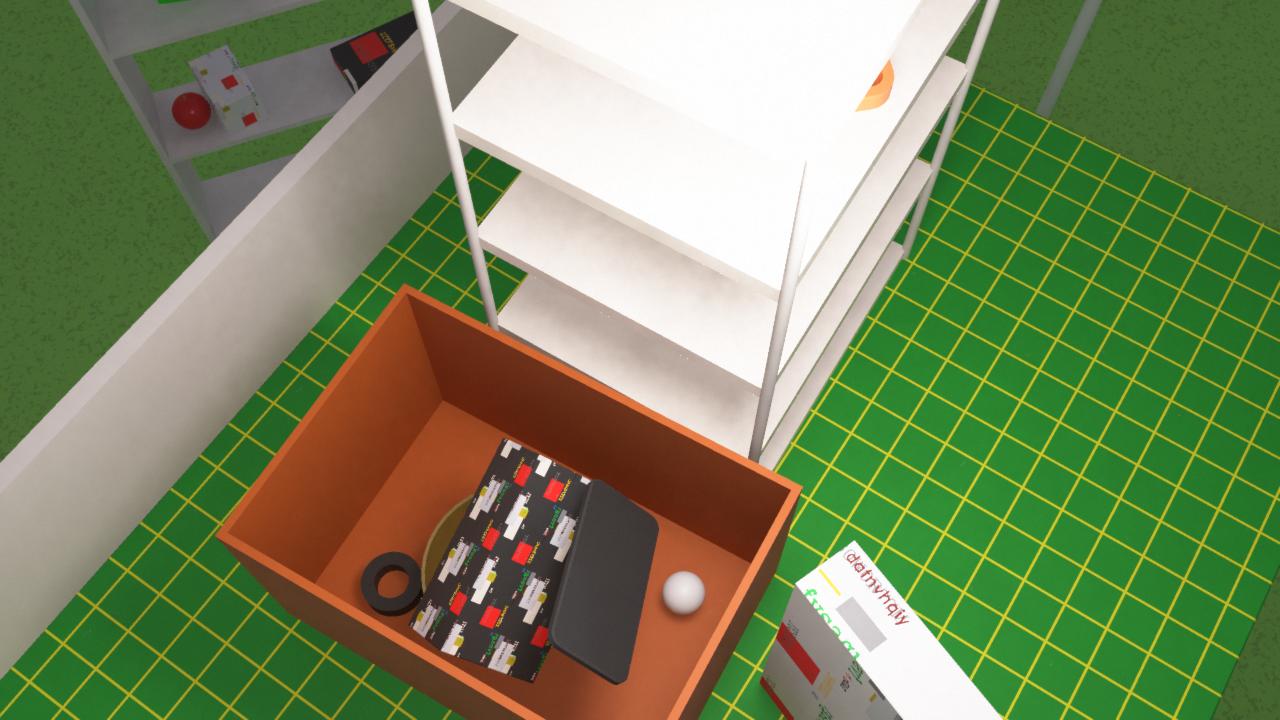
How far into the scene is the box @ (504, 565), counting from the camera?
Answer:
0.995 m
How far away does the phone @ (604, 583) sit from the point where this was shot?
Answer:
0.980 m
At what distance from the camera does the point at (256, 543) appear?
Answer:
1.021 m
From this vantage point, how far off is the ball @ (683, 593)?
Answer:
1.126 m
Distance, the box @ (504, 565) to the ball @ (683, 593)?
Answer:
0.203 m
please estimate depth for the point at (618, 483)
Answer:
1.187 m
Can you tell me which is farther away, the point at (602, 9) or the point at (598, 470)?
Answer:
The point at (598, 470)
